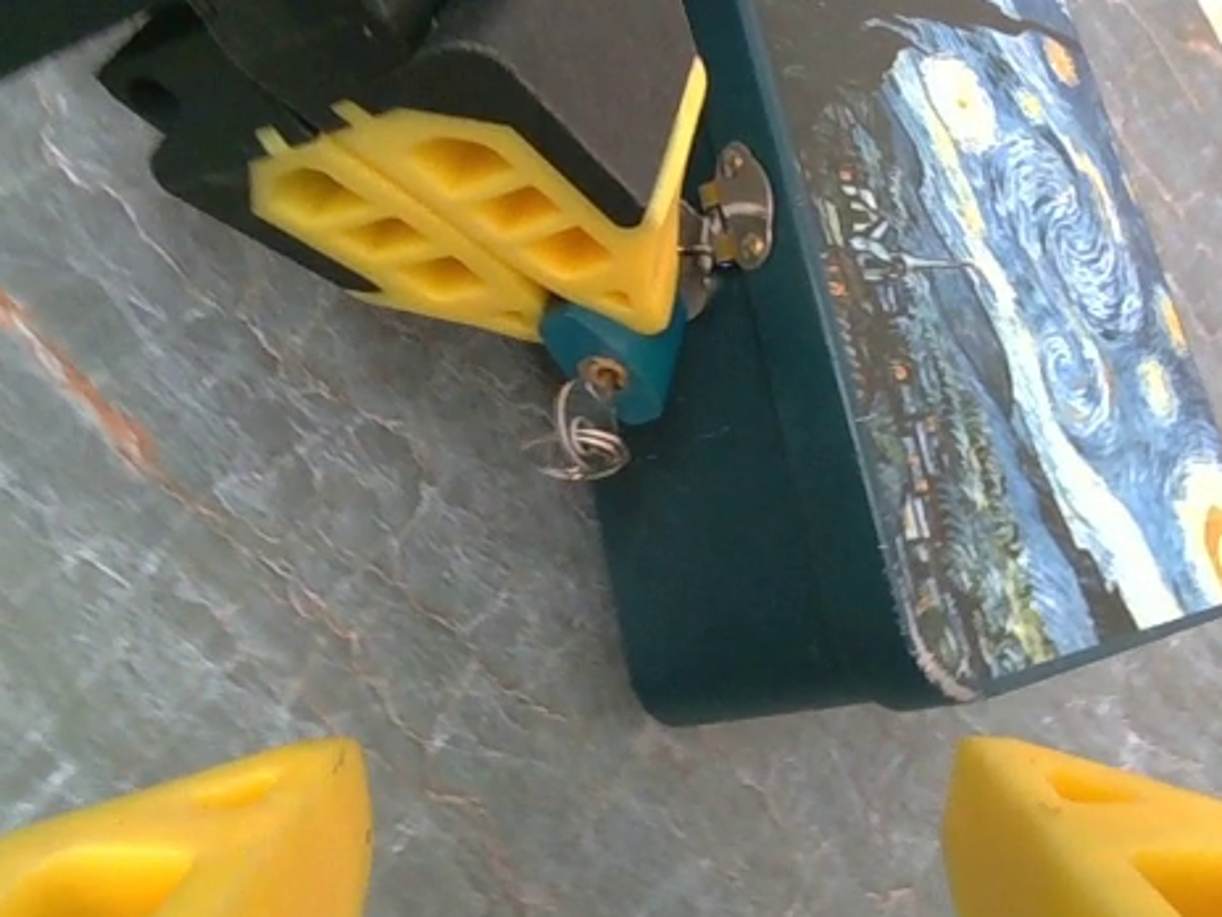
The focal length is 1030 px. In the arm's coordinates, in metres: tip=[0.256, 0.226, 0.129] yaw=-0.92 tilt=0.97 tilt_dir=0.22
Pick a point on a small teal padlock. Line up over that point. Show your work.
Small teal padlock: pixel (604, 364)
Where the gripper would land: (331, 806)
Gap right in the picture ≈ 0.014 m
Gap up in the picture ≈ 0.062 m
Picture right, in the arm's axes = (cos(yaw), sin(yaw)) = (cos(-0.92), sin(-0.92)) = (0.606, -0.796)
Picture up, in the arm's axes = (-sin(yaw), cos(yaw)) = (0.796, 0.606)
Move = gap right * picture right + gap up * picture up = 0.014 * (0.606, -0.796) + 0.062 * (0.796, 0.606) = (0.058, 0.026) m
New position = tip + move = (0.256, 0.226) + (0.058, 0.026) = (0.314, 0.252) m
Length of the move = sqrt(0.058^2 + 0.026^2) = 0.064 m
Lined up before the move (within 0.02 m)? 0.064 >= 0.02, so no
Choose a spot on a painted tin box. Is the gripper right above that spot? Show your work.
Painted tin box: pixel (988, 280)
Where the gripper would land: (331, 806)
Gap right in the picture ≈ 0.093 m
Gap up in the picture ≈ 0.094 m
Picture right, in the arm's axes = (cos(yaw), sin(yaw)) = (cos(-0.92), sin(-0.92)) = (0.606, -0.796)
Picture up, in the arm's axes = (-sin(yaw), cos(yaw)) = (0.796, 0.606)
Move = gap right * picture right + gap up * picture up = 0.093 * (0.606, -0.796) + 0.094 * (0.796, 0.606) = (0.131, -0.017) m
New position = tip + move = (0.256, 0.226) + (0.131, -0.017) = (0.387, 0.209) m
Length of the move = sqrt(0.131^2 + (-0.017)^2) = 0.132 m
Lined up (within 0.02 m)? 0.132 >= 0.02, so no
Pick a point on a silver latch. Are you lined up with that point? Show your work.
Silver latch: pixel (730, 214)
Where the gripper would land: (331, 806)
Gap right in the picture ≈ 0.036 m
Gap up in the picture ≈ 0.094 m
Picture right, in the arm's axes = (cos(yaw), sin(yaw)) = (cos(-0.92), sin(-0.92)) = (0.606, -0.796)
Picture up, in the arm's axes = (-sin(yaw), cos(yaw)) = (0.796, 0.606)
Move = gap right * picture right + gap up * picture up = 0.036 * (0.606, -0.796) + 0.094 * (0.796, 0.606) = (0.097, 0.028) m
New position = tip + move = (0.256, 0.226) + (0.097, 0.028) = (0.353, 0.254) m
Length of the move = sqrt(0.097^2 + 0.028^2) = 0.101 m
Lined up (within 0.02 m)? 0.101 >= 0.02, so no
